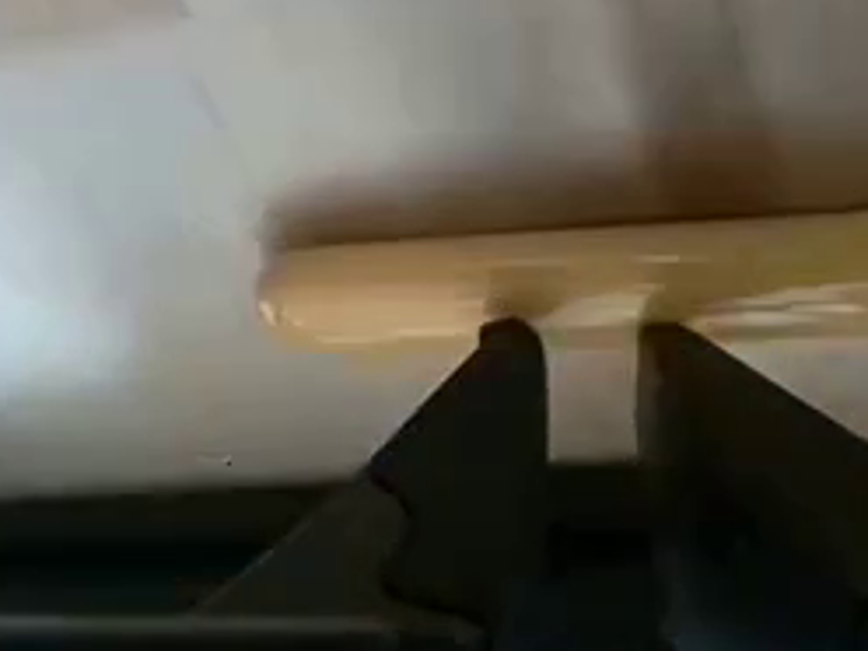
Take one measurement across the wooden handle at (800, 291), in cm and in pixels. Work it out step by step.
True size ≈ 1.0 cm
Edges: (797, 217), (803, 332)
Size in pixels = √((803 - 797)² + (332 - 217)²) = 115 px
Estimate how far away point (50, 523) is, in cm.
17.8
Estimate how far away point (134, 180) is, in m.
0.112
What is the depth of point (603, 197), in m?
0.106
